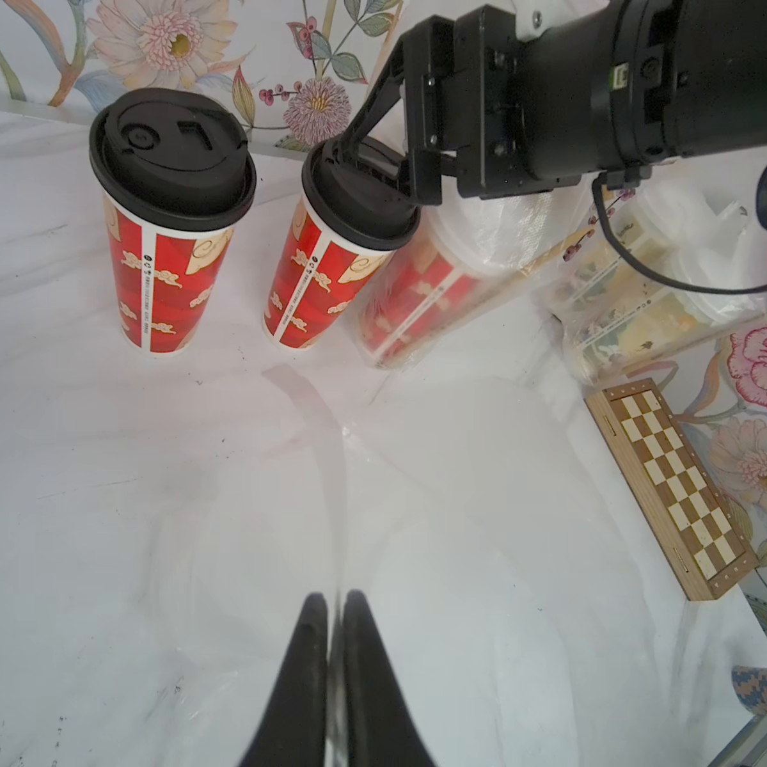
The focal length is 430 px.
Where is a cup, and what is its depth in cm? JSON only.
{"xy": [174, 169], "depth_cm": 21.9}
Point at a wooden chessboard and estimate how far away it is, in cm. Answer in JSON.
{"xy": [707, 550], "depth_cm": 49.9}
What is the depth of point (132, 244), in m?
0.24
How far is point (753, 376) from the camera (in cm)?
57.1
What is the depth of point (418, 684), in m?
0.34
